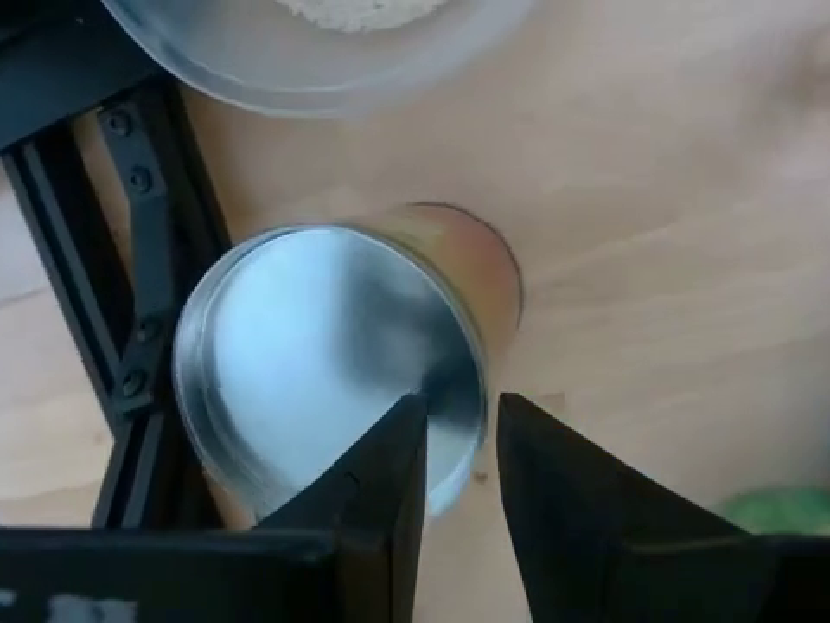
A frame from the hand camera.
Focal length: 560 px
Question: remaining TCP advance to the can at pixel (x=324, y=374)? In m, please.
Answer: 0.008 m

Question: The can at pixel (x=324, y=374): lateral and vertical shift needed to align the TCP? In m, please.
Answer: left: 0.027 m, then up: 0.005 m

